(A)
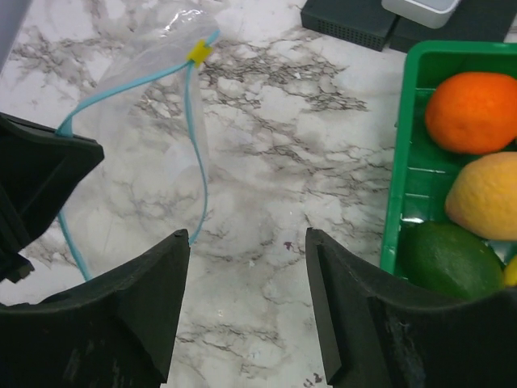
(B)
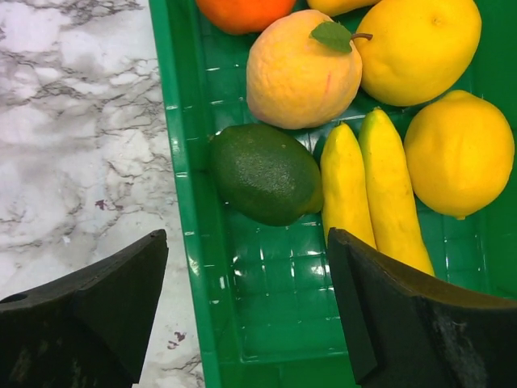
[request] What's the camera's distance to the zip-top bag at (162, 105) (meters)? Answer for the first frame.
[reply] About 0.411 metres.
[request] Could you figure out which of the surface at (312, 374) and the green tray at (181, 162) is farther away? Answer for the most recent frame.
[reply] The surface at (312, 374) lies farther out.
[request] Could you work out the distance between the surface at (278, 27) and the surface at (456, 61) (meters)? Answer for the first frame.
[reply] About 0.207 metres.
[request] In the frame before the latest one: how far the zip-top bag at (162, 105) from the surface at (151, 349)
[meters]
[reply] I get 0.368 metres.
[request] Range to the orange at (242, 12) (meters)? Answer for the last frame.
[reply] Estimated at 0.204 metres.
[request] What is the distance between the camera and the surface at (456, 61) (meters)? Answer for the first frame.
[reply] It's roughly 0.281 metres from the lens.
